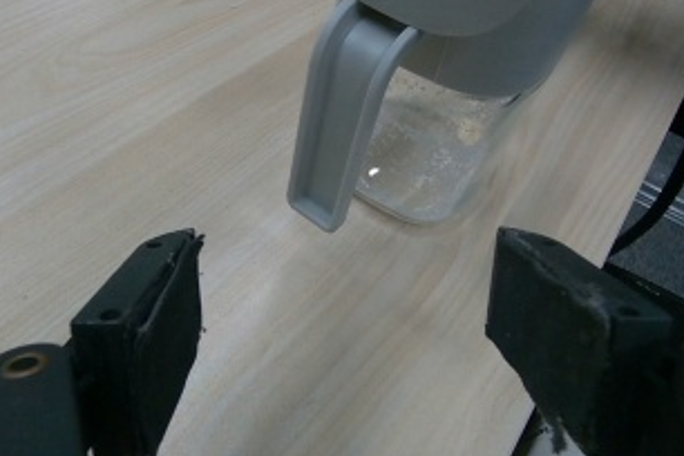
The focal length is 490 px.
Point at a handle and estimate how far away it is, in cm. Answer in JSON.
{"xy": [363, 45], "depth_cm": 12.8}
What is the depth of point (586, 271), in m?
0.080
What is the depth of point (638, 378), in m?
0.067
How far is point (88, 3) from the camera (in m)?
0.275
